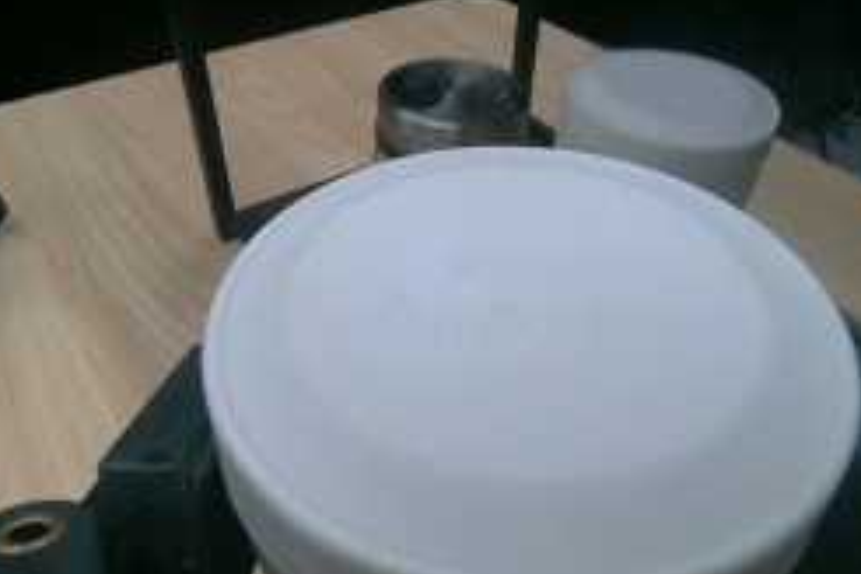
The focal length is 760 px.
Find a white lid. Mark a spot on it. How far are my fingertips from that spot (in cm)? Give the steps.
Where the fingertips would meet: pixel (478, 366), depth ~ 11.2 cm
White lid: pixel (530, 365), depth ~ 6.6 cm
Ahead = object depth - fingertip depth = 6.6 - 11.2 = -4.6 cm
Right of the fingertips ~ 0.1 cm
Down from the fingertips ~ -0.3 cm
Distance = sqrt(ahead**2 + right**2 + down**2) = sqrt((-4.6)**2 + 0.1**2 + (-0.3)**2) = 4.6 cm
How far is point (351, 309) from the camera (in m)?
0.071
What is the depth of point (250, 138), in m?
0.434
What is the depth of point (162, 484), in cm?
6.8
